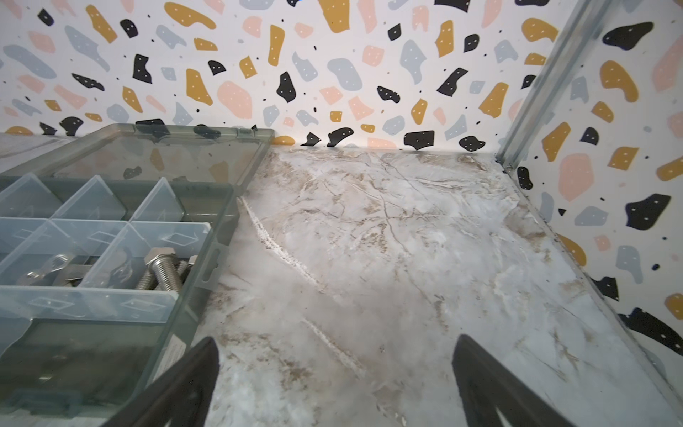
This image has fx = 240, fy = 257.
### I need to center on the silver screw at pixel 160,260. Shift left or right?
I'd say left.

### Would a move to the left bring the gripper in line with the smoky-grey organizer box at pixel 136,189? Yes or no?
yes

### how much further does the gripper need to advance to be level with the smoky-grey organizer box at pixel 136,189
0.194 meters.

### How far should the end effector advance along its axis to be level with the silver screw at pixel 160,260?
0.112 meters forward.

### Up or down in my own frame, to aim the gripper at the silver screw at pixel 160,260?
It's down.

